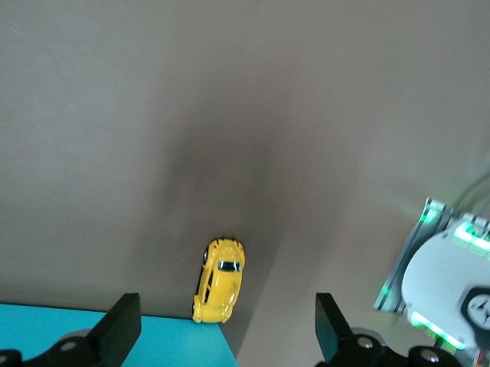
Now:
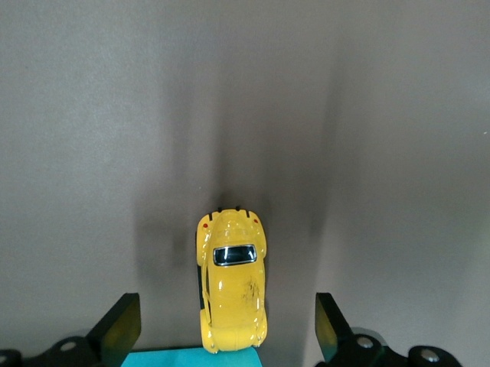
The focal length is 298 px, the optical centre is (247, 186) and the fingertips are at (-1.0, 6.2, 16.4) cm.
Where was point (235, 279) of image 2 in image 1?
[226, 279]
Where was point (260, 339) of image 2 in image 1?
[226, 318]
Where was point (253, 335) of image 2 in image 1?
[223, 314]
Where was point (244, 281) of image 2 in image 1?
[231, 281]
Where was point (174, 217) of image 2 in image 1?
[195, 237]
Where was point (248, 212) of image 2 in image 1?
[238, 243]
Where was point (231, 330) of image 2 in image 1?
[214, 309]
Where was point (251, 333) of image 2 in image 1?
[222, 313]
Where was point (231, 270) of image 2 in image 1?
[226, 274]
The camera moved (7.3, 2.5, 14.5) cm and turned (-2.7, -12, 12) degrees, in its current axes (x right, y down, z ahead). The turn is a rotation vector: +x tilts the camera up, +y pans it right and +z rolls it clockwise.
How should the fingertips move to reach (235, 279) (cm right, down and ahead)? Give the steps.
Same point in image 1: (226, 279)
Lens distortion: small
Corrected for the turn = (226, 279) rotated by (2.7, 12, -12) degrees = (307, 261)
Shift in x = 307 - 235 = 72 px
Pixels from centre = 307 - 247 = 60 px
Depth = (focal length × move right - pixels from centre × move ahead) / shift = (298 × 7.3 - 60 × 14.5) / 72 = (2175.4 - 870) / 72 = 1305.4 / 72 = 18.1 cm
Right of the camera = (x - centre x) × depth / focal length = (235 - 247) × 18.1 / 298 = -0.7 cm
Down from the camera = (y - centre y) × depth / focal length = (279 - 186) × 18.1 / 298 = 5.6 cm
From the fingertips = (right, down, depth) - fingertips = (-0.7, 5.6, 18.1) - (-1.0, 6.2, 16.4) = (0.3, -0.6, 1.7) cm
Is that point where the fingertips would close? no
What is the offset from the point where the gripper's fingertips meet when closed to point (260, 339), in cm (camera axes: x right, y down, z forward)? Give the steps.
Same point in image 1: (226, 318)
Lens distortion: small
Corrected for the turn = (226, 318) rotated by (2.7, 12, -12) degrees = (315, 299)
Shift in x = 315 - 260 = 55 px
Pixels from centre = 315 - 247 = 68 px
Depth = (focal length × move right - pixels from centre × move ahead) / shift = (298 × 7.3 - 68 × 14.5) / 55 = (2175.4 - 986) / 55 = 1189.4 / 55 = 21.6 cm
Right of the camera = (x - centre x) × depth / focal length = (260 - 247) × 21.6 / 298 = 0.9 cm
Down from the camera = (y - centre y) × depth / focal length = (339 - 186) × 21.6 / 298 = 11.1 cm
From the fingertips = (right, down, depth) - fingertips = (0.9, 11.1, 21.6) - (-1.0, 6.2, 16.4) = (1.9, 4.9, 5.2) cm
Is that point where the fingertips would close? no
